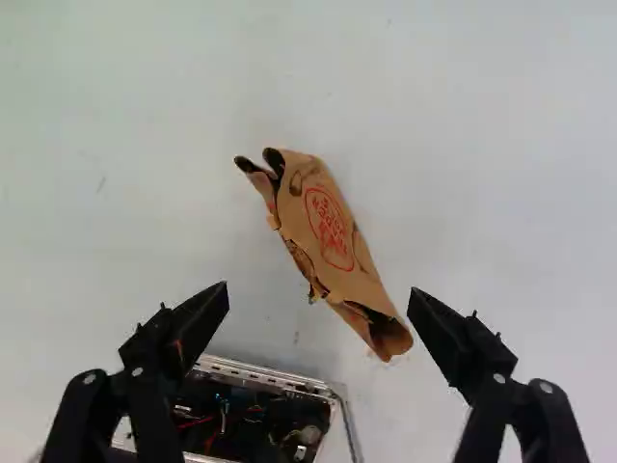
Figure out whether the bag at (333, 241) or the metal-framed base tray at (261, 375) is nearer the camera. bag
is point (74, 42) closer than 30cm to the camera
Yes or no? No.
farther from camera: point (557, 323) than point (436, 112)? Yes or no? Yes.
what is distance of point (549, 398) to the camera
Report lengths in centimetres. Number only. 9.4
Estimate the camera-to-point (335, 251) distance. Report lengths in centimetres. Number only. 44.5
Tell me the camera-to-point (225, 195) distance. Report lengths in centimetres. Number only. 66.8
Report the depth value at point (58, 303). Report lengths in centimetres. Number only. 67.1
